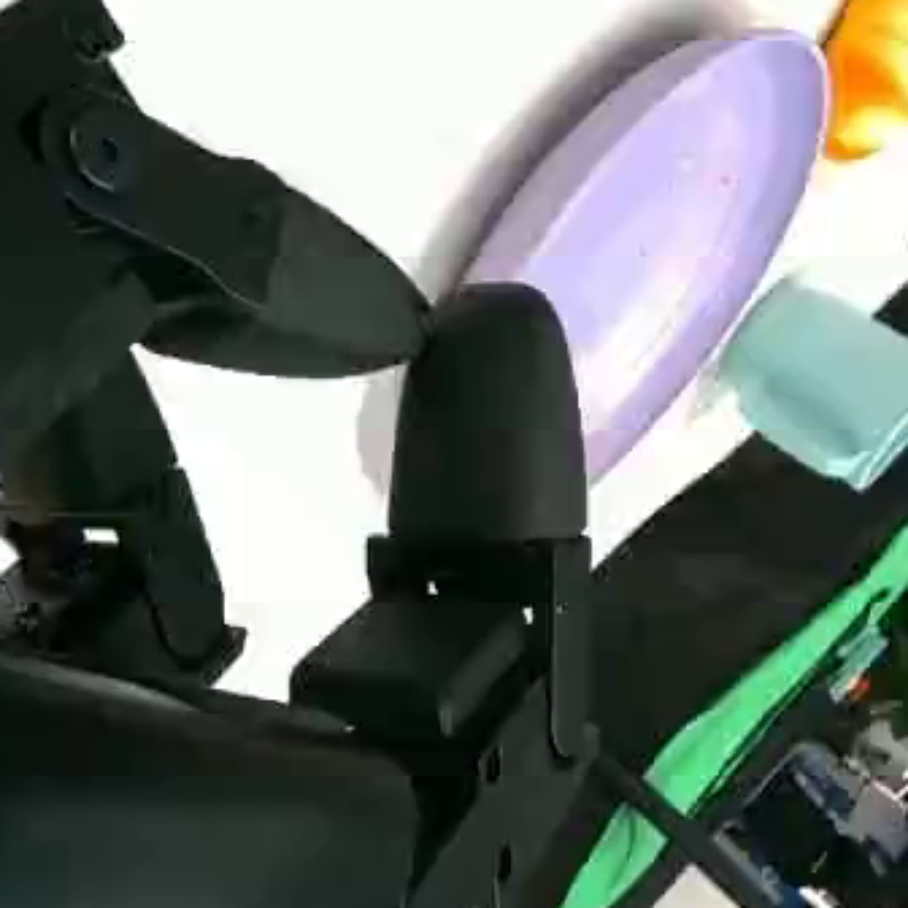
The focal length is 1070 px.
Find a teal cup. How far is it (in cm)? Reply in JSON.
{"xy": [830, 382], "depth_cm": 51.8}
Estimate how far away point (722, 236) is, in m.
0.409
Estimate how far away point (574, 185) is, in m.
0.274
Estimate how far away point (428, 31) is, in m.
0.233
